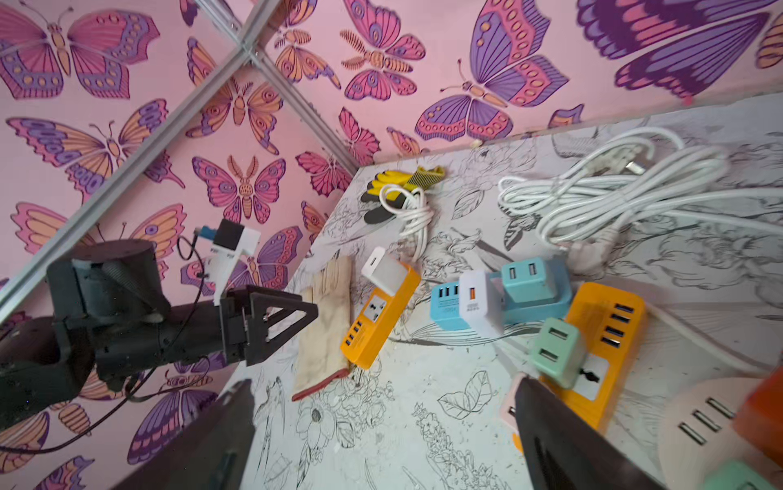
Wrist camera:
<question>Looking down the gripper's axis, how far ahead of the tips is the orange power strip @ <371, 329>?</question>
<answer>The orange power strip @ <371, 329>: 25 cm.</answer>
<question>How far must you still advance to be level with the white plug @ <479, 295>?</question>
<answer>Approx. 16 cm.</answer>
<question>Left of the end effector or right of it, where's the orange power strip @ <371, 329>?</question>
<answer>Looks like left.</answer>
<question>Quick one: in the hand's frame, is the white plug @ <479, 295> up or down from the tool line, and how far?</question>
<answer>Go 8 cm down.</answer>
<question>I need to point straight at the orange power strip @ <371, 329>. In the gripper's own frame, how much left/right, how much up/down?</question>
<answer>Shift 2 cm left and 20 cm down.</answer>
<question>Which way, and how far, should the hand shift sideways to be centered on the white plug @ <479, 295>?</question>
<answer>Should be 9 cm right.</answer>
